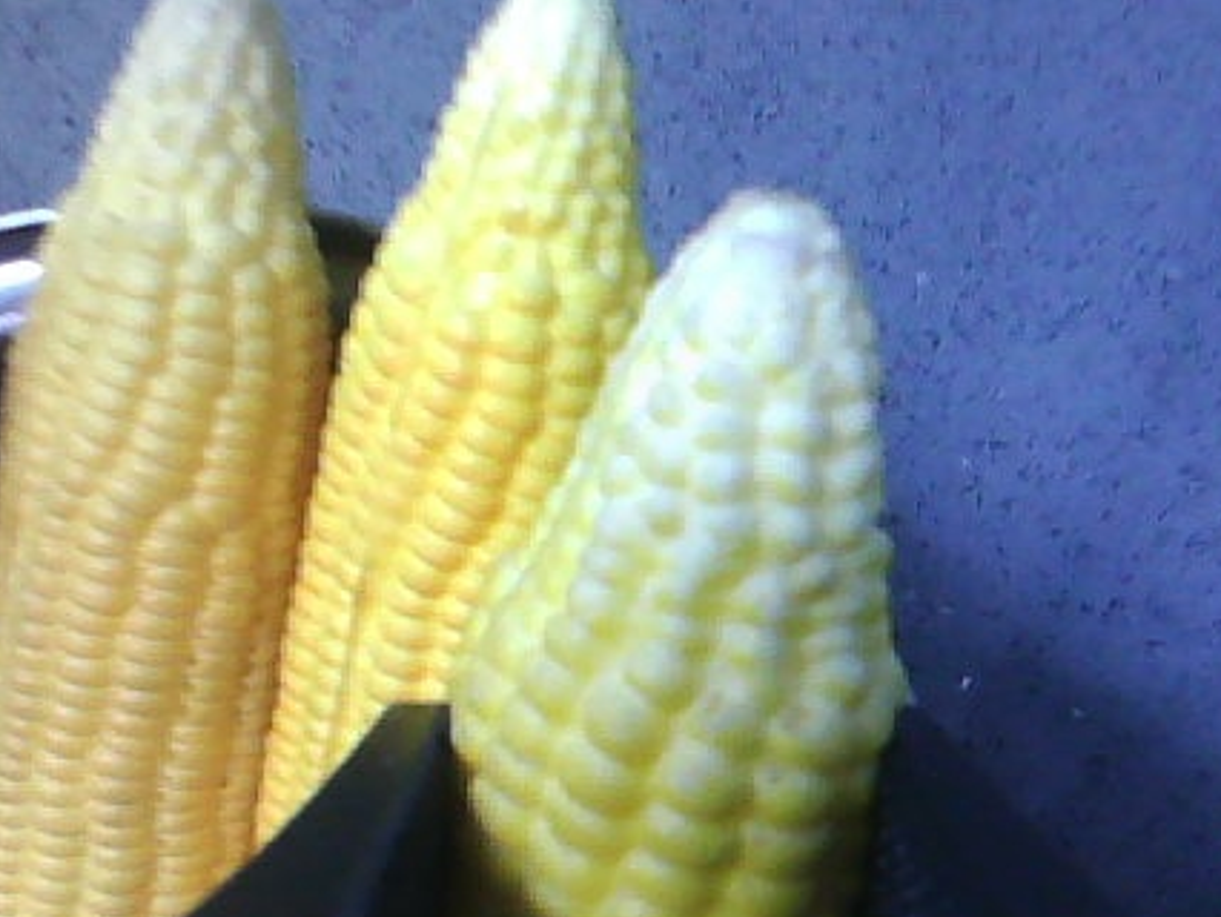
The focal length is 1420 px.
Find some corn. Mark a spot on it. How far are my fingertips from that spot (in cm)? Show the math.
Where the fingertips would meet: at (665, 813), depth ≈ 12.0 cm
Corn: at (677, 680), depth ≈ 10.1 cm
Ahead = object depth - fingertip depth = 10.1 - 12.0 = -1.9 cm
Right of the fingertips ≈ 0.1 cm
Down from the fingertips ≈ -1.4 cm
Distance = √(ahead² + right² + down²) = √((-1.9)² + 0.1² + (-1.4)²) = 2.4 cm
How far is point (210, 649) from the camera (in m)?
0.198
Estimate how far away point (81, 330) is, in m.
0.190
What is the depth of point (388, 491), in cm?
17.4
